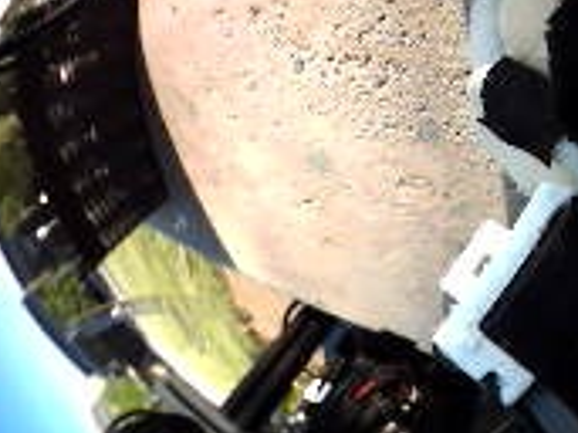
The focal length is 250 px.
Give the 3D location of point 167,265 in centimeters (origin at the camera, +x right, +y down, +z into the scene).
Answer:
(-134.4, 47.1, 276.6)

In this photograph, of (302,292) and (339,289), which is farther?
(302,292)

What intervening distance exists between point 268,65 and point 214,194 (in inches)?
5.92

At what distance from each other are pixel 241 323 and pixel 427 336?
2.253 m

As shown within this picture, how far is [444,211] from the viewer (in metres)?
0.127

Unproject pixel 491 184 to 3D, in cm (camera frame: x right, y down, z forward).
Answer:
(9.7, -2.1, 10.2)

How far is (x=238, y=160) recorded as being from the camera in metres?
0.224

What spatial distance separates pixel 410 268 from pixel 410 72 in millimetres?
125

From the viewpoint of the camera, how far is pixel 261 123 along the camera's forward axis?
186 millimetres

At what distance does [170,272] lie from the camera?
9.272 feet

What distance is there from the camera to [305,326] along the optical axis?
0.344m

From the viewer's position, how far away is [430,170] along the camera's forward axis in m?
0.123

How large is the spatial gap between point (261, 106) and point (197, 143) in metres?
0.099

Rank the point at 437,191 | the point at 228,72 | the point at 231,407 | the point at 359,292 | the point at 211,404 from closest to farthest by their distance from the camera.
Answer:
the point at 437,191 < the point at 228,72 < the point at 359,292 < the point at 231,407 < the point at 211,404

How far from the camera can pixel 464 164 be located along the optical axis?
108 millimetres

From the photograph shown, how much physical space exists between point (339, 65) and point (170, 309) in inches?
94.21

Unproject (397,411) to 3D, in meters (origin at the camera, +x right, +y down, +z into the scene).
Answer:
(0.166, 0.331, 0.328)

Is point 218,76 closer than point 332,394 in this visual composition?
Yes

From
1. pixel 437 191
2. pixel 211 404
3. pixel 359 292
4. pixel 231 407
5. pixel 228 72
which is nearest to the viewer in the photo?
pixel 437 191

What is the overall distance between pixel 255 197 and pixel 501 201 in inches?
7.49

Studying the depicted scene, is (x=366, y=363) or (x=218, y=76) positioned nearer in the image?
(x=218, y=76)

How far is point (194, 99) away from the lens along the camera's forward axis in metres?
0.222

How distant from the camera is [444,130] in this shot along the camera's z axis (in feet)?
0.356
